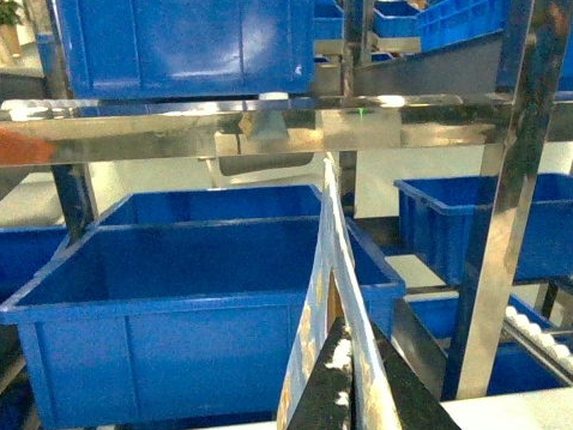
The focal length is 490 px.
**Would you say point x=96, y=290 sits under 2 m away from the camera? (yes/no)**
Yes

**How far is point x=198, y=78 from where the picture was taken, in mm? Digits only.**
651

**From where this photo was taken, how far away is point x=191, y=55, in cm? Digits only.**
64.1

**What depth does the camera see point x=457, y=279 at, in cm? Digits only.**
98.5

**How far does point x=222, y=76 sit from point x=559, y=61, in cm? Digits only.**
41.2

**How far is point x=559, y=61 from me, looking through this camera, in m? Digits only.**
0.387

